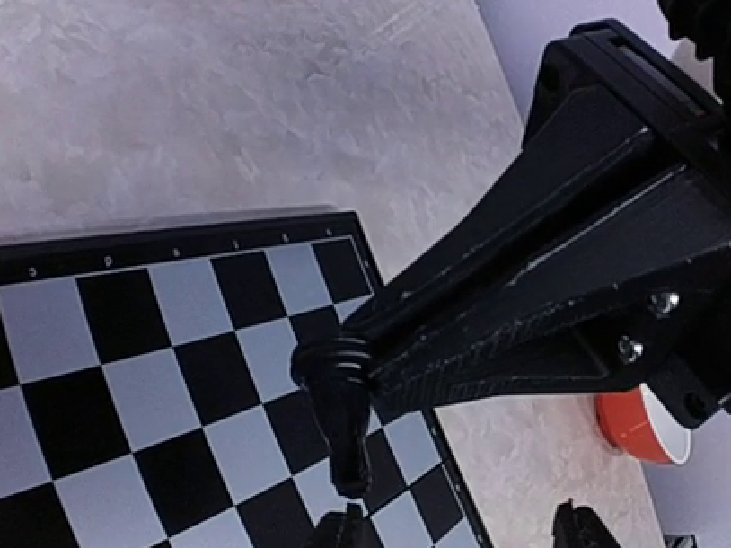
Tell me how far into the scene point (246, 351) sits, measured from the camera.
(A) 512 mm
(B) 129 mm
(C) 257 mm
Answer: (C)
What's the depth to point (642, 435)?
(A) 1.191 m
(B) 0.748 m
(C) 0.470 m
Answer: (C)
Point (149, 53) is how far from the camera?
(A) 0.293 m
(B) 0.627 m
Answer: (A)
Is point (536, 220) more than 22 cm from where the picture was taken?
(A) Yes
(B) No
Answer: (B)
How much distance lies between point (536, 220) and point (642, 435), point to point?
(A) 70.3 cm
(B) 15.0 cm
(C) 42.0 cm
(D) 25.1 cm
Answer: (C)
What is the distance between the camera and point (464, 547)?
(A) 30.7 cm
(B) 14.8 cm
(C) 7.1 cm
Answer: (A)
